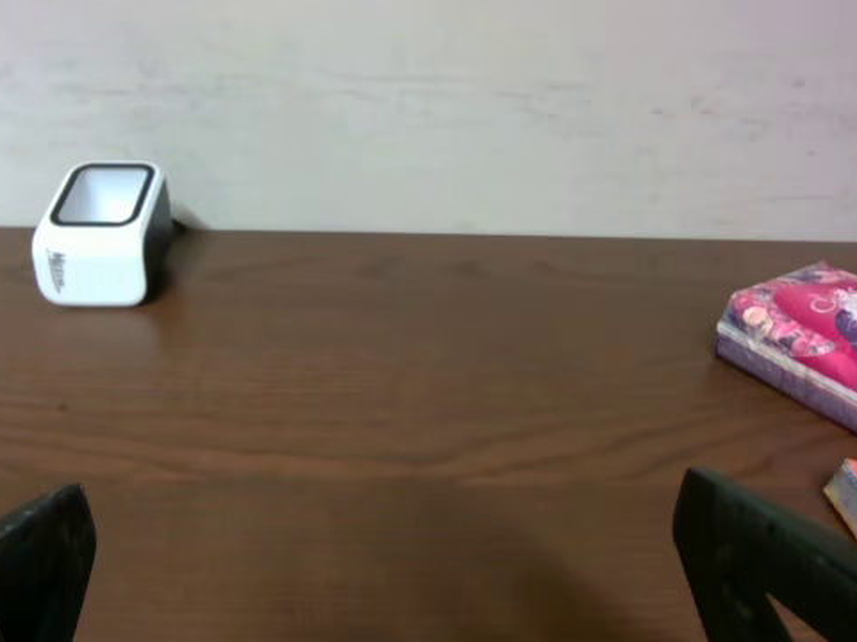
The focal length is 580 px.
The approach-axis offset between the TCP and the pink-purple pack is 25.1 cm.
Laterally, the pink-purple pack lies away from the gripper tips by 28.7 cm to the right.
